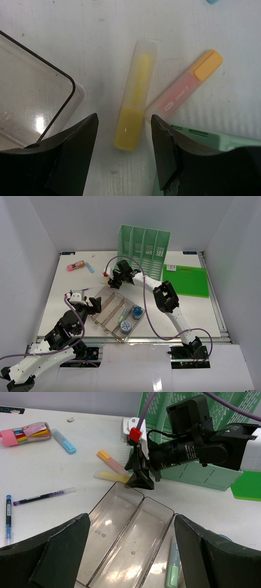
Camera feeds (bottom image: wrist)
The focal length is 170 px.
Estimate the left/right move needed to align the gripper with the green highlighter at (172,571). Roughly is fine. right 8 centimetres
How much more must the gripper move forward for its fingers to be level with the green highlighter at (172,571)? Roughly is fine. 3 centimetres
